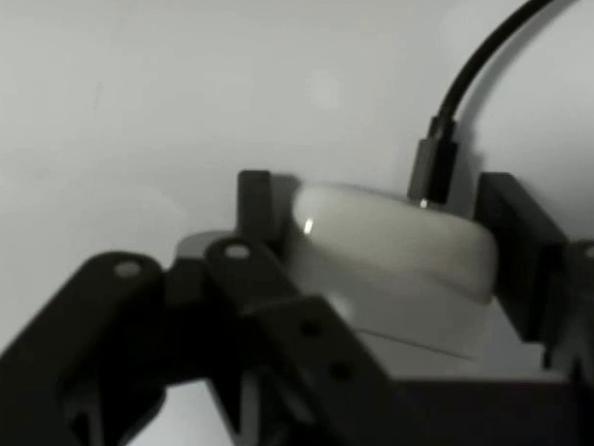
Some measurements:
**what is distance of the white block to the camera
Measure in inches. Round it. Answer in JSON.**
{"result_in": 6}

**Planning a pinch grasp: is the white block narrower than the 0.58 inches finger gap? Answer in JSON.**
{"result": false}

